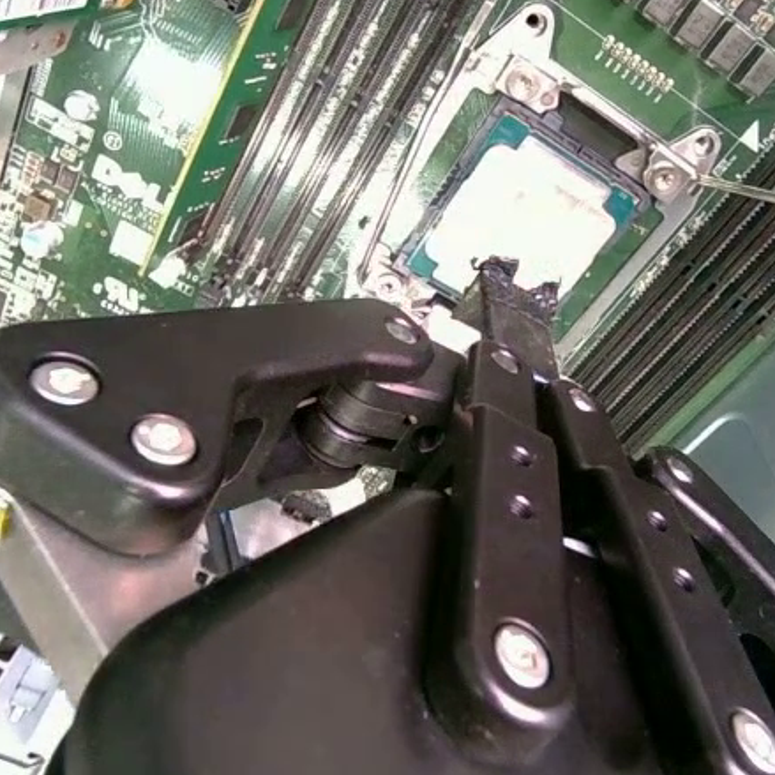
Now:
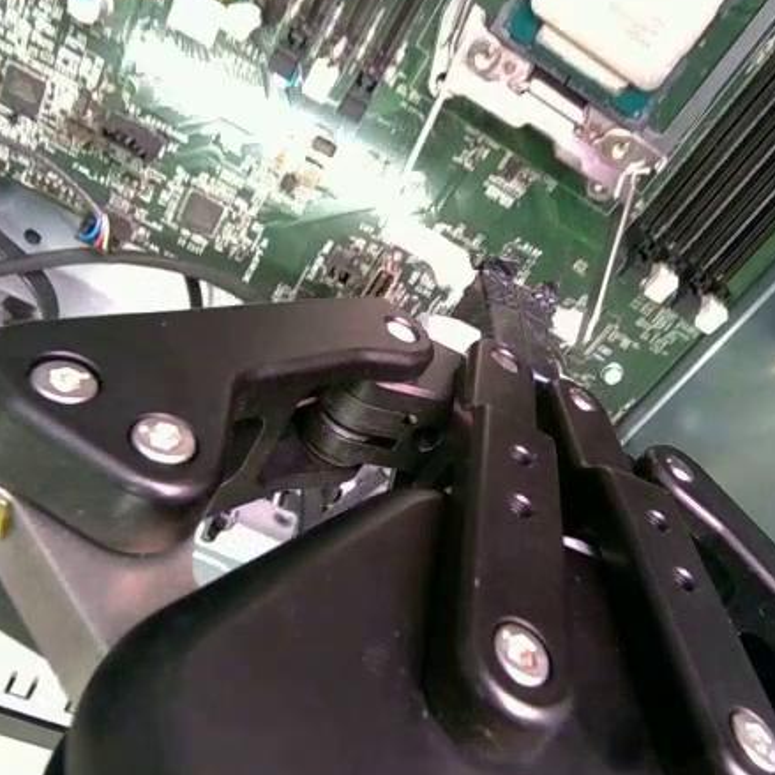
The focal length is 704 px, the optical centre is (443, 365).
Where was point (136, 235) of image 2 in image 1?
hidden
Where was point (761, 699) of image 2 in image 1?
on the gripper
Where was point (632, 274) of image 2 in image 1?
hidden
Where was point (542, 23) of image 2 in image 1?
[438, 264]
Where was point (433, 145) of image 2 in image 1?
hidden
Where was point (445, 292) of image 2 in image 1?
hidden
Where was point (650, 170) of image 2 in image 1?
hidden
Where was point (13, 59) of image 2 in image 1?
out of view
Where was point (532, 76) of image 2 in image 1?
[433, 302]
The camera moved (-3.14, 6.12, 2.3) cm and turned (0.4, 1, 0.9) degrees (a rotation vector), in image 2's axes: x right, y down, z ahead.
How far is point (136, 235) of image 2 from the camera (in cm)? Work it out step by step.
Match in image 1: hidden, so can't triangulate
Depth by eye ≈ 22.4 cm
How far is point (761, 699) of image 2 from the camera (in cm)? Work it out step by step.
Match in image 1: it moves with the camera, so can't triangulate
Depth by eye ≈ 7.1 cm
